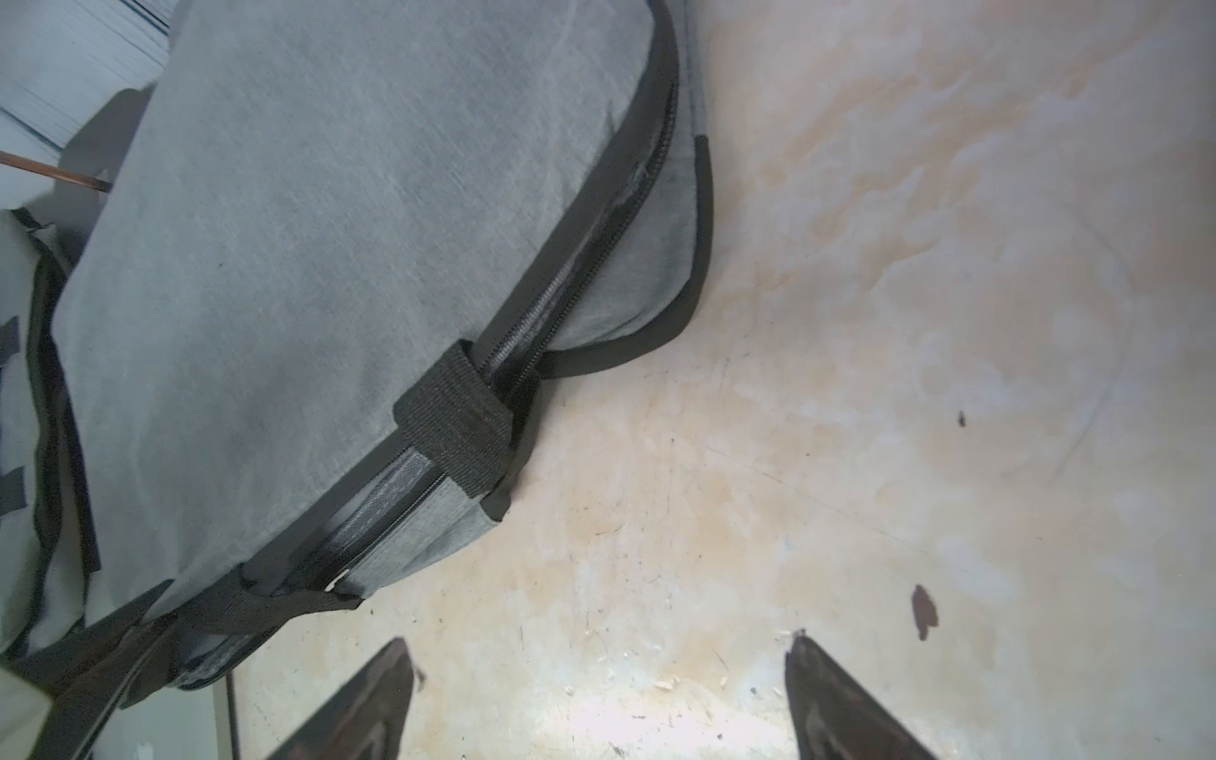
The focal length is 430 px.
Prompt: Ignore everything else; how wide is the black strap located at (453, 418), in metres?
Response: 0.043 metres

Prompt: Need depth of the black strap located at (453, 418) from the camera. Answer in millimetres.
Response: 153 millimetres

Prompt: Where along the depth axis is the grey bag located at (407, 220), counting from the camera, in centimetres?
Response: 16.4 centimetres

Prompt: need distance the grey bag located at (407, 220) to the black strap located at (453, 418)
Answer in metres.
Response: 0.075 metres

